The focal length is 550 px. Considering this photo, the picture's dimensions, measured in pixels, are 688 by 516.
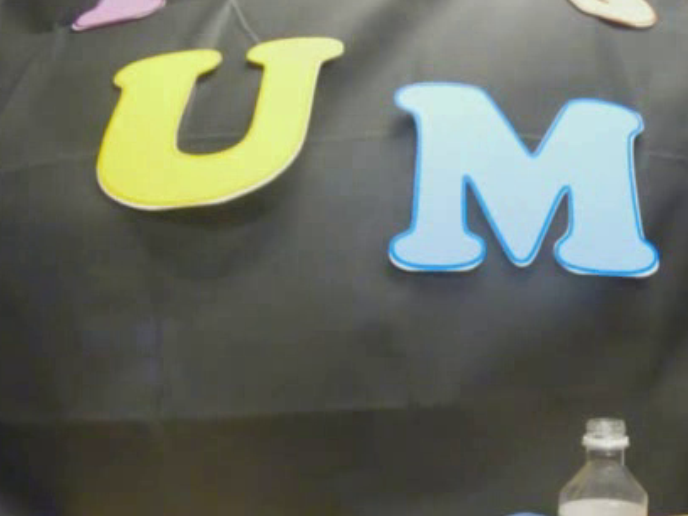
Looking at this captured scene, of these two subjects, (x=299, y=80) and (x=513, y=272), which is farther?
(x=299, y=80)

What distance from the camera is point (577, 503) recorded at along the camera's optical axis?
0.917 ft

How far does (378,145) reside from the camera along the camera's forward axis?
0.76 metres

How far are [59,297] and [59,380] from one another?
0.412ft

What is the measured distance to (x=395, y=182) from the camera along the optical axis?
0.74 m

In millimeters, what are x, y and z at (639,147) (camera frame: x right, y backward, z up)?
(435, -746, 225)

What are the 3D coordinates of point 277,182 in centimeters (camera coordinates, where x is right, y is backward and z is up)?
(-9.5, -74.9, 12.1)

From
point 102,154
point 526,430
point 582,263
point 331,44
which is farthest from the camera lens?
point 331,44

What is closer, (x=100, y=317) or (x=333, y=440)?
(x=333, y=440)

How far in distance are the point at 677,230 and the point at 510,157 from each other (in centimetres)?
27.8

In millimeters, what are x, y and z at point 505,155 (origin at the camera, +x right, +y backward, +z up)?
(217, -746, 175)

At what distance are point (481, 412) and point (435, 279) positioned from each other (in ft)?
0.67

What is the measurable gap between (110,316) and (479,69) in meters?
0.67

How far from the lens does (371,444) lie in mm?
635

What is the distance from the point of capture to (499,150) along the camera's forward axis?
0.75m

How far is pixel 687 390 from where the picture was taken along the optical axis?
0.63m

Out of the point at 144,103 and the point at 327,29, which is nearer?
the point at 144,103

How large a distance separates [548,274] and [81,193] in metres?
0.68

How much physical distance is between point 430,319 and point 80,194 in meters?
0.55

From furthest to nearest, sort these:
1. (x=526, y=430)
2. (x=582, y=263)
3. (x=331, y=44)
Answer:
(x=331, y=44), (x=582, y=263), (x=526, y=430)

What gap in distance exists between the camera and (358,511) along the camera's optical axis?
0.61 meters

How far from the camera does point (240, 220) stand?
2.406 ft

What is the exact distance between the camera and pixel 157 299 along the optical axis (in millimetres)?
701
